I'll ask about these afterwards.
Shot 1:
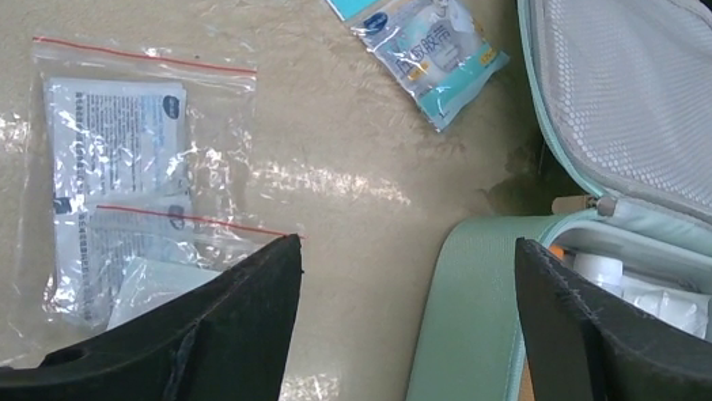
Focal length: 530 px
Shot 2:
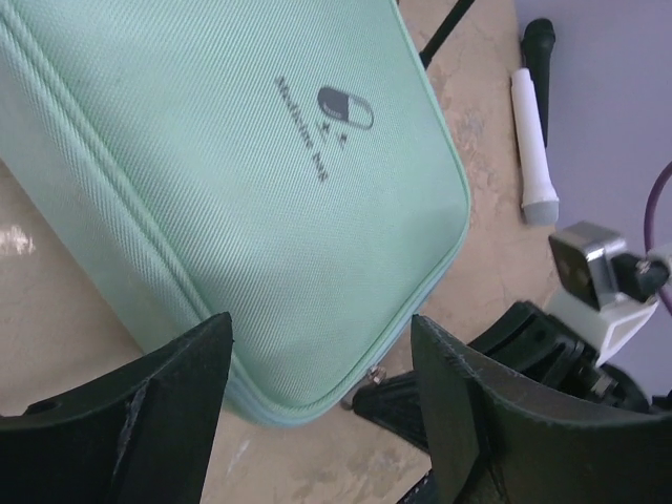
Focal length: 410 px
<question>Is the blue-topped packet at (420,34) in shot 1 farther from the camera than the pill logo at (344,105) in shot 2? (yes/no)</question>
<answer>yes</answer>
